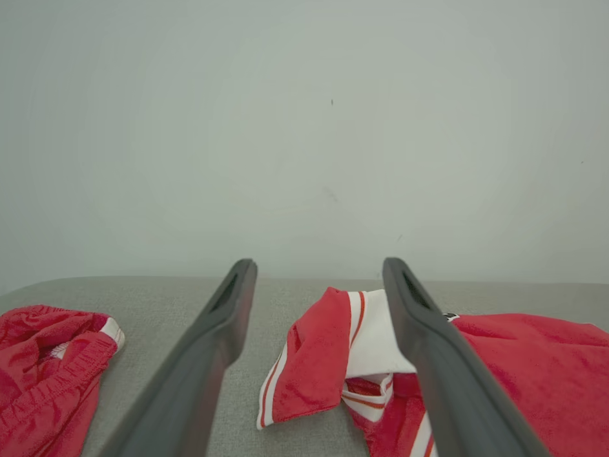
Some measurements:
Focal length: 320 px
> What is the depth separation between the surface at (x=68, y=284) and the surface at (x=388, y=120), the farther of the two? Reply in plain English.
I'd say 18.5 cm.
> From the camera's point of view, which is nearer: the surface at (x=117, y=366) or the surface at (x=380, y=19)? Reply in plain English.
The surface at (x=117, y=366) is closer.
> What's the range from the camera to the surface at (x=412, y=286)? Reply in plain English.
Roughly 8.9 cm from the viewpoint.
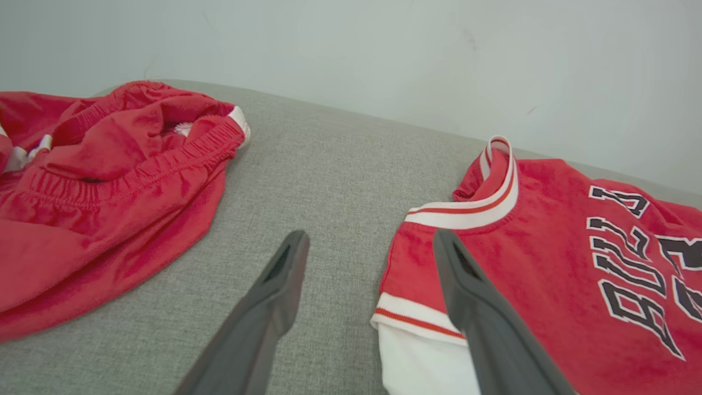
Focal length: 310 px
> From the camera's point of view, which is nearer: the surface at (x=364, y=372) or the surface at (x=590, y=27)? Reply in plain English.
The surface at (x=364, y=372) is closer.
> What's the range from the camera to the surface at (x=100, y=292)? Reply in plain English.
Roughly 14.5 cm from the viewpoint.
